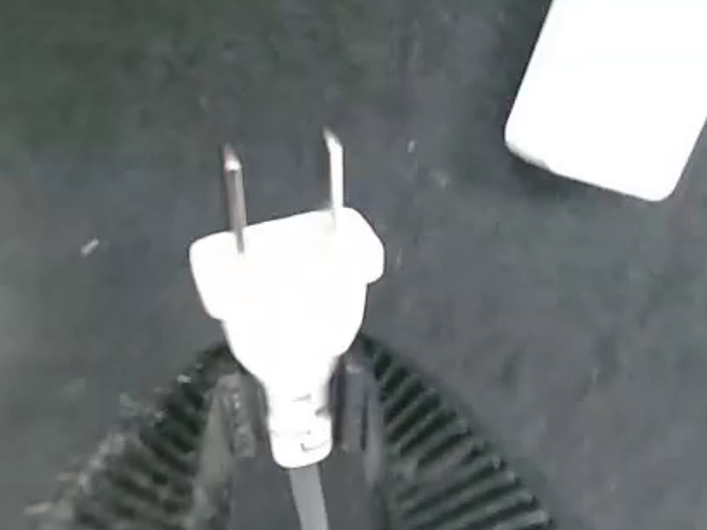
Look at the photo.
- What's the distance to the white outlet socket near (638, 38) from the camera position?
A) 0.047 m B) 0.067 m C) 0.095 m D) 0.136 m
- D)
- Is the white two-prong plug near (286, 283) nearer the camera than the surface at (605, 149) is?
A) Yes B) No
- A)
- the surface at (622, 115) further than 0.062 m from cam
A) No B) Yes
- B)
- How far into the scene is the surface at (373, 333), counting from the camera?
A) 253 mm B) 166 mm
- B)
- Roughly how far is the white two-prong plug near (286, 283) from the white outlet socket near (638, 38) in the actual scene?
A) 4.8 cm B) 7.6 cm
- B)
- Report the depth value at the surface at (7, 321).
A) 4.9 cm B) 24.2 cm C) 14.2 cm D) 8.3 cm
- C)
